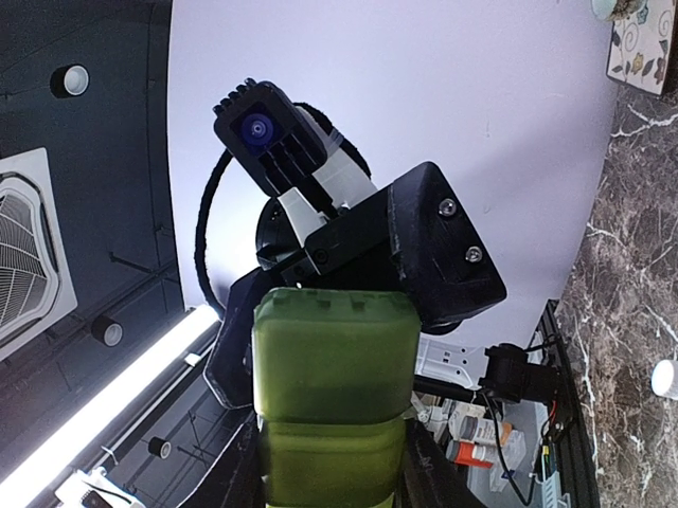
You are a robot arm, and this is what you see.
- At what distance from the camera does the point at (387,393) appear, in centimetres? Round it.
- I'd say 8 centimetres.
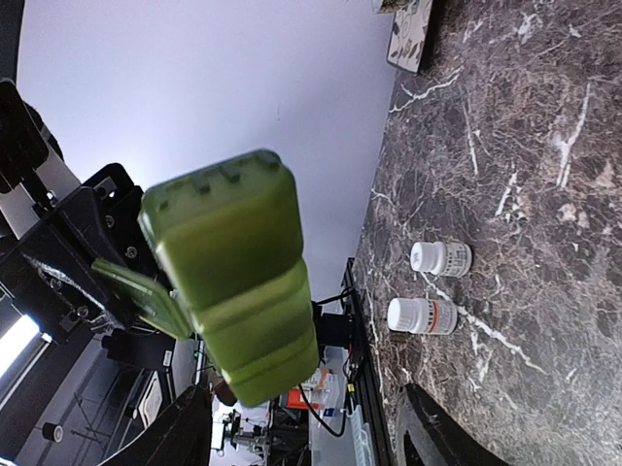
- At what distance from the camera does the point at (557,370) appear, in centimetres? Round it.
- I'd say 14 centimetres.
